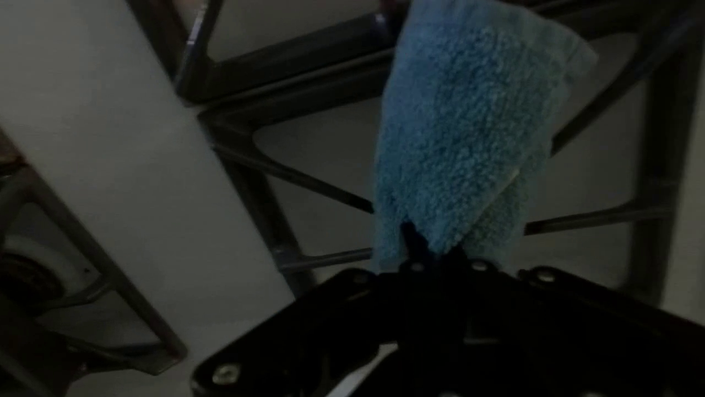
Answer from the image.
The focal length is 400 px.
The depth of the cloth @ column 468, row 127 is 0.132 metres.
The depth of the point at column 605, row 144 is 0.234 metres.
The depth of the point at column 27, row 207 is 0.310 metres.
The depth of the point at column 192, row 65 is 0.205 metres.
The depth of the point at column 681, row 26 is 0.177 metres.
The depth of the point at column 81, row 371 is 0.377 metres.
